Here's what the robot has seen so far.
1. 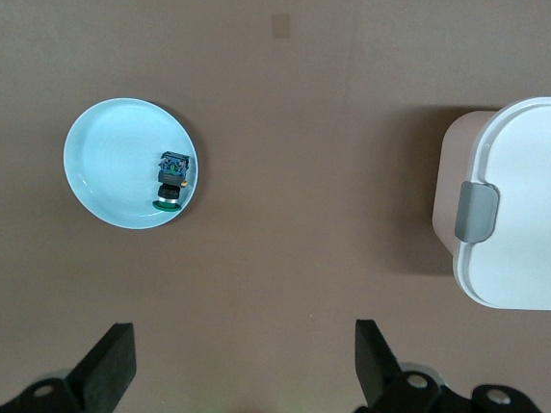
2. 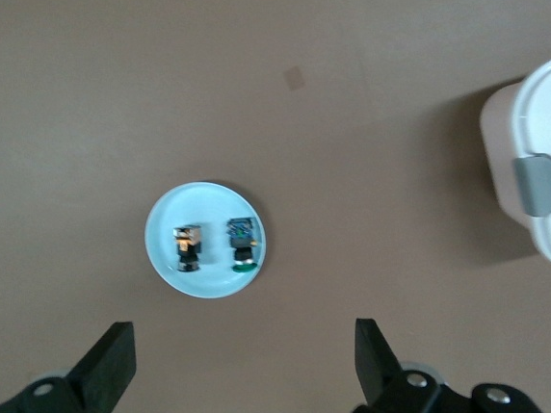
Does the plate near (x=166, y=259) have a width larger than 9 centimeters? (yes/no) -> Yes
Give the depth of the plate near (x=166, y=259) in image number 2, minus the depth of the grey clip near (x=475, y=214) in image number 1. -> 21.1 centimeters
